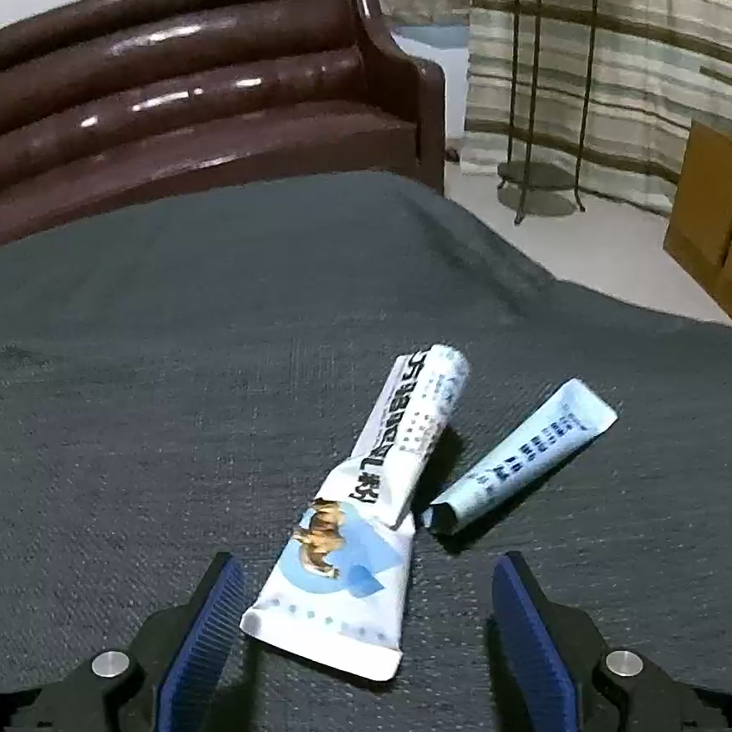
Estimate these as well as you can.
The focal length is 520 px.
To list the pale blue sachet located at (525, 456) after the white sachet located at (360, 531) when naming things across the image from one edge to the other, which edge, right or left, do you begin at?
left

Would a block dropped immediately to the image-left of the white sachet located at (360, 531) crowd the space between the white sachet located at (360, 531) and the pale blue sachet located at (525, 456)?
no

